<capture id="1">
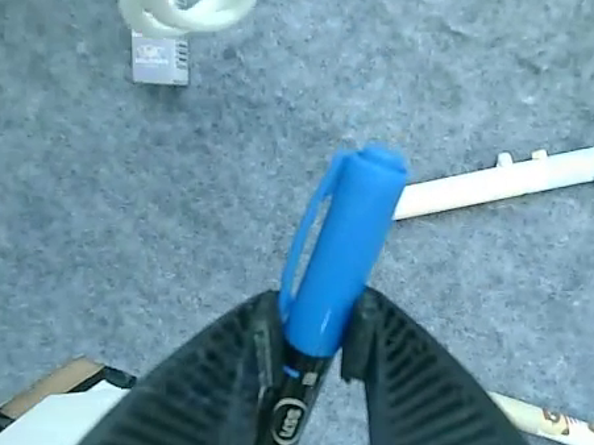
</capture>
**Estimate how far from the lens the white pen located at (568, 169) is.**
8.0 in

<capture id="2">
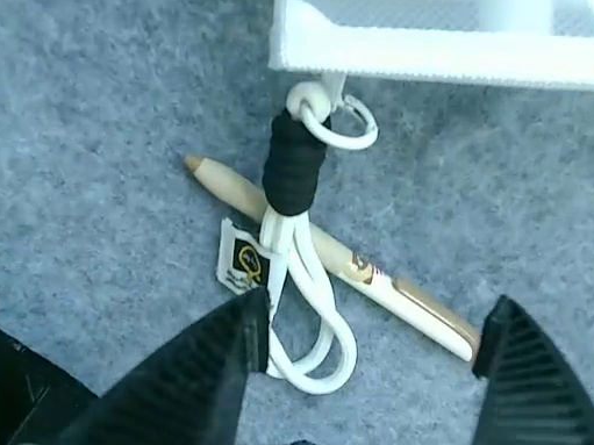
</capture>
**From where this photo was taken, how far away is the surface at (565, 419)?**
3.4 in

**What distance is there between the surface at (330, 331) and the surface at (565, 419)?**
4.6 in

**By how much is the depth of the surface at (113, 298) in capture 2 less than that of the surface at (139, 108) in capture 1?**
1.4 in

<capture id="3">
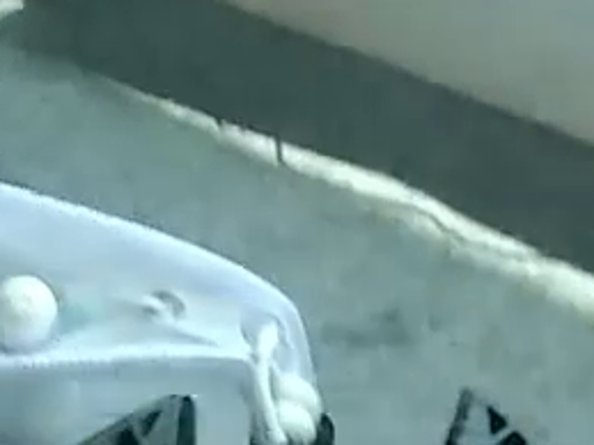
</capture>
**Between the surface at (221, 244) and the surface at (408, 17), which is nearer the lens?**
the surface at (221, 244)

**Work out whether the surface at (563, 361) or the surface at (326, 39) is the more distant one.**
the surface at (326, 39)

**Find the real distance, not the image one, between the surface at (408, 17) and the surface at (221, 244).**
7.6 in

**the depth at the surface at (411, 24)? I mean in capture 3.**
23.1 in

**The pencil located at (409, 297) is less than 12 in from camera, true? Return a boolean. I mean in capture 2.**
true

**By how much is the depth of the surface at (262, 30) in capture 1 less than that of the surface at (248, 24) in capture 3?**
17.5 in

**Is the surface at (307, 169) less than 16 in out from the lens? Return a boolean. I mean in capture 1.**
true

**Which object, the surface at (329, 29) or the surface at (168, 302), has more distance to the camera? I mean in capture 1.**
the surface at (168, 302)

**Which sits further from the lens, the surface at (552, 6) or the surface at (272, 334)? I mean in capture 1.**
the surface at (552, 6)

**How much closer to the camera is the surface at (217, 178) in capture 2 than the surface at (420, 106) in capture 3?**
15.5 in

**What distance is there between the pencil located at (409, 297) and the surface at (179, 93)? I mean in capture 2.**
4.2 in

